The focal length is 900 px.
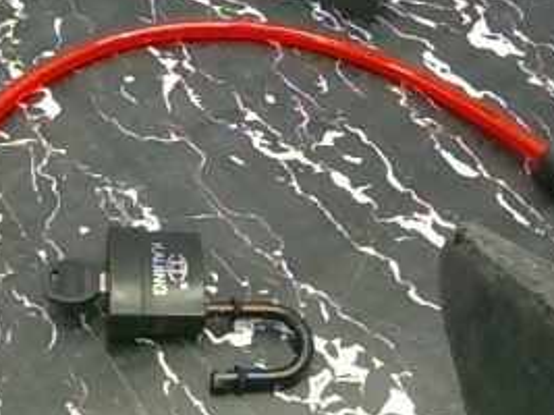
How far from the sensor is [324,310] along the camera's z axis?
0.470m

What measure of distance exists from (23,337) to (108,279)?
5.1cm

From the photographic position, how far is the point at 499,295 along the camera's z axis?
5.03 inches

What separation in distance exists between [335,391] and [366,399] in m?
0.015

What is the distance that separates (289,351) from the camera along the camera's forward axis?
45.1cm

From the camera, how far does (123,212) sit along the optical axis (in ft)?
1.619

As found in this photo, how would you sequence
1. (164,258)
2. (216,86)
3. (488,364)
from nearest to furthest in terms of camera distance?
1. (488,364)
2. (164,258)
3. (216,86)

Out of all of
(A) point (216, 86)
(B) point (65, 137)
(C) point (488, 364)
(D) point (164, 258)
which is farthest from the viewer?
(A) point (216, 86)

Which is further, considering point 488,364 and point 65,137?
point 65,137

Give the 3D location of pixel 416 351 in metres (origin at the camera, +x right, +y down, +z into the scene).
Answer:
(0.067, 0.070, 0.461)

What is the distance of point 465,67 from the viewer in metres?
0.615

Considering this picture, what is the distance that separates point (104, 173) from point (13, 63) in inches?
4.49

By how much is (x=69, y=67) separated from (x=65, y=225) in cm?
12.7

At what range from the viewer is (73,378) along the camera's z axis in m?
0.424

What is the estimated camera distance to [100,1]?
2.014ft

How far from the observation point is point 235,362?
17.44 inches

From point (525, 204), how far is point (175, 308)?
22.5 cm

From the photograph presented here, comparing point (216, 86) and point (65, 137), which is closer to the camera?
point (65, 137)

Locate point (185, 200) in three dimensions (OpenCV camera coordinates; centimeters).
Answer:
(-5.2, -0.5, 50.6)

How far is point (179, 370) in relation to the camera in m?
0.435

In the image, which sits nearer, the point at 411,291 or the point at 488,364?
the point at 488,364

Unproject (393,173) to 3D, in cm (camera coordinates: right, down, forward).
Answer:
(6.7, -2.1, 54.0)

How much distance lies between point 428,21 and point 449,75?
0.192ft
